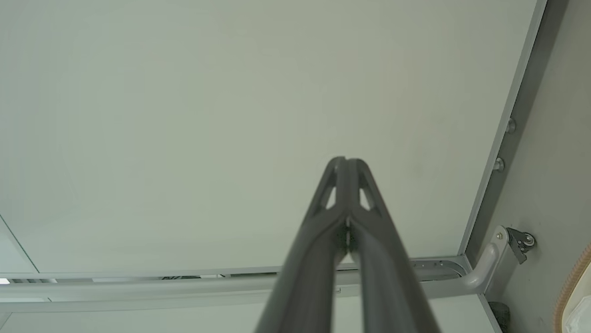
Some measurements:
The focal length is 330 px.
Need the closer of the basket @ <583, 268> and point <173, 272> to the camera. Reply in plain English. Looks like the basket @ <583, 268>.
How far does the camera sit from point <522, 321>? Reply in plain English. Around 730 mm.
Determine whether point <223, 214> is located at a distance greater than 2000 mm from the camera. Yes or no? No.
How distant is point <444, 286> from the basket @ <583, 268>? Reply in plain English. Roughly 425 mm.
Along the viewing direction, how far away is point <367, 133>? Reply in plain English. Roughly 688 mm.
closer to camera: point <567, 14> or point <444, 286>? Reply in plain English. It's point <567, 14>.
